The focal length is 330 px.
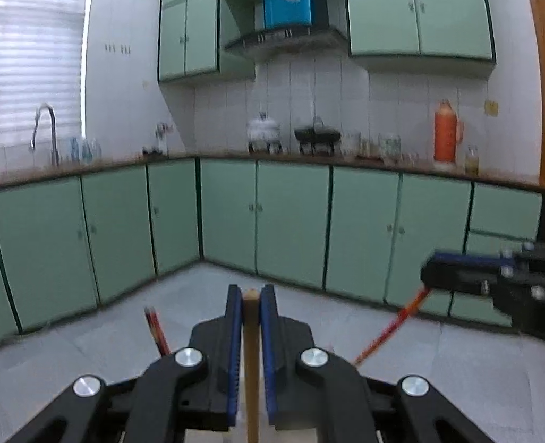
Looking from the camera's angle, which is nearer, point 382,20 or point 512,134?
point 382,20

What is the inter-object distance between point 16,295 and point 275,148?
1730 mm

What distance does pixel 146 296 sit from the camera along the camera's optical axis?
1775 mm

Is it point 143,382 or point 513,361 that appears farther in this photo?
point 513,361

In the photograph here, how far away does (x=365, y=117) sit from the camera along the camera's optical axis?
2001 mm

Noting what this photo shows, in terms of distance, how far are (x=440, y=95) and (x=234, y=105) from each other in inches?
61.82

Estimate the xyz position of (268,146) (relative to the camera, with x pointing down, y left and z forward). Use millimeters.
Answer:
(-483, 23, 2070)

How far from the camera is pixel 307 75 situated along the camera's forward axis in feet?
7.03

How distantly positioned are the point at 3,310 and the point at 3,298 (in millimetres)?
62

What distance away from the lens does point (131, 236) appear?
5.598 feet

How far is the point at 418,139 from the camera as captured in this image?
6.076ft

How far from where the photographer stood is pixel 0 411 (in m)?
0.73

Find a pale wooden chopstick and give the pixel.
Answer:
(251, 425)

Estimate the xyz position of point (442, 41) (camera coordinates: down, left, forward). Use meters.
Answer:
(-0.866, -0.846, 1.260)

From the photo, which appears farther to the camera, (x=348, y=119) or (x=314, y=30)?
(x=348, y=119)

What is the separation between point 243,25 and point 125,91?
100.1cm

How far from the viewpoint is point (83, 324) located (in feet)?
4.65

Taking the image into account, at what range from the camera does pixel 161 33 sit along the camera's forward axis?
2175mm
